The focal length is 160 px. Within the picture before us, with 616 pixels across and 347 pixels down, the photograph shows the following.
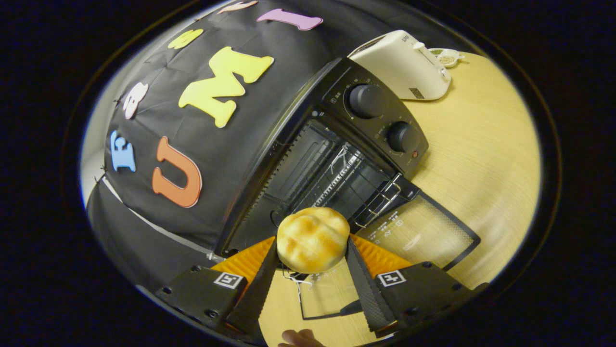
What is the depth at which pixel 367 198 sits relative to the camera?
212mm

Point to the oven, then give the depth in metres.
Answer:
(332,159), 0.335 metres

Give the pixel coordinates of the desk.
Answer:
[481,159]

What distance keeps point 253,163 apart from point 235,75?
540mm

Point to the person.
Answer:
(298, 337)

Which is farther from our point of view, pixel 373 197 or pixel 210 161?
pixel 210 161

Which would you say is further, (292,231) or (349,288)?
(349,288)

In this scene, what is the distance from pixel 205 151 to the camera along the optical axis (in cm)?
49.4

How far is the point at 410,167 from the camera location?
16.9 cm

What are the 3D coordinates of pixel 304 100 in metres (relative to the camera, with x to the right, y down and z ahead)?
(-0.006, -0.073, 0.110)

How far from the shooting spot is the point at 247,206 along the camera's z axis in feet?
0.503

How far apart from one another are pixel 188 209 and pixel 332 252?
775 mm

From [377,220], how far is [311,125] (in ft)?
0.604

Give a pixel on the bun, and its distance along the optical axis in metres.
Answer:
(313,238), 0.116 metres

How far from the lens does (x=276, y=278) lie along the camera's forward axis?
356 millimetres

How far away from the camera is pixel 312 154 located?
369 millimetres

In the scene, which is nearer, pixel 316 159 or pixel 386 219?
pixel 386 219

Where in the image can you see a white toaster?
[404, 65]

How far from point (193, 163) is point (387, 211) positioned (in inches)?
26.31

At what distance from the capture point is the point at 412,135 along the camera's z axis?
131mm

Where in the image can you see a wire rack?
(355, 183)

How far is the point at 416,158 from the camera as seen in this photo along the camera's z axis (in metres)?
0.162

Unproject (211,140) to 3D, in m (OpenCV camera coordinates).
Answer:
(-0.370, -0.167, 0.484)
